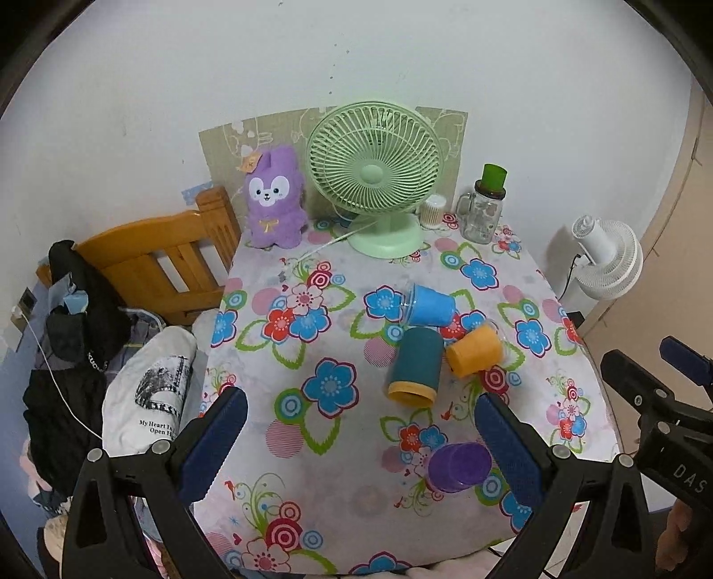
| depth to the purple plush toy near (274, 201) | 515 millimeters. |
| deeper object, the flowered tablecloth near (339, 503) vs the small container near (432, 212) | The small container. |
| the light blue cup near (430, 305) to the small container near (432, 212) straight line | 289 millimeters. |
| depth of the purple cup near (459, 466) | 254 millimeters. |
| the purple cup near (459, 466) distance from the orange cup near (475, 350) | 171 millimeters. |
